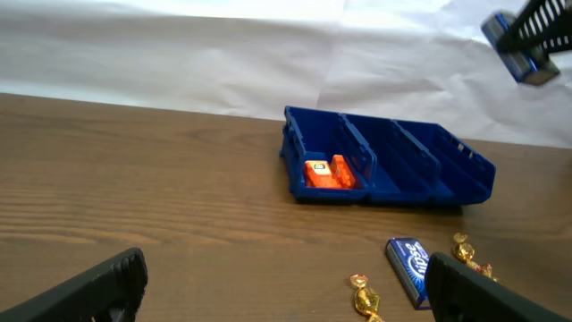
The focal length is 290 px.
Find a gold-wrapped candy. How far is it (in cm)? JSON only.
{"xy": [366, 298], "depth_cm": 27.7}
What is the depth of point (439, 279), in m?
0.083
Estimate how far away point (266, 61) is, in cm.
55.8
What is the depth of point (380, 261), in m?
0.335
